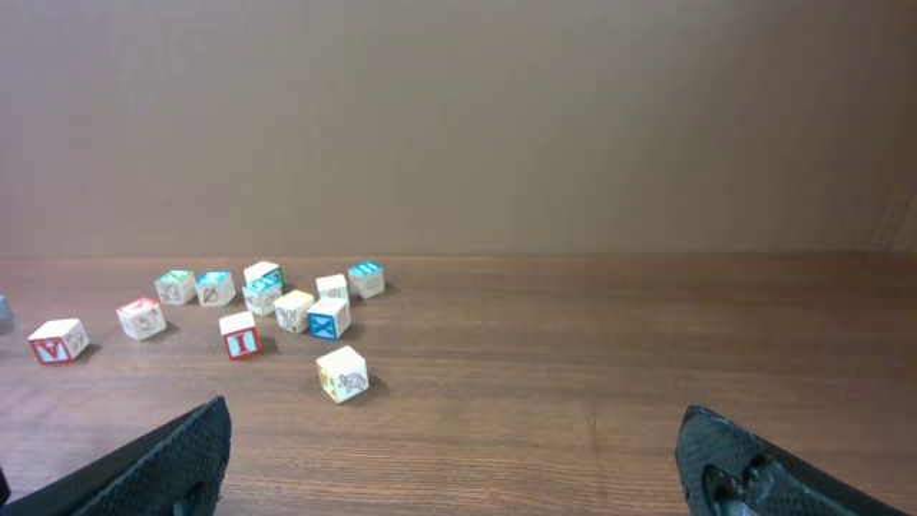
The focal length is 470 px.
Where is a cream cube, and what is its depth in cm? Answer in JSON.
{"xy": [294, 303], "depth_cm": 47.2}
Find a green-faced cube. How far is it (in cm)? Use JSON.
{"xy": [176, 291], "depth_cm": 53.3}
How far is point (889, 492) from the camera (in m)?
0.286
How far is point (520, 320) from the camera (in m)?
0.480
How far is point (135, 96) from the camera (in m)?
0.582
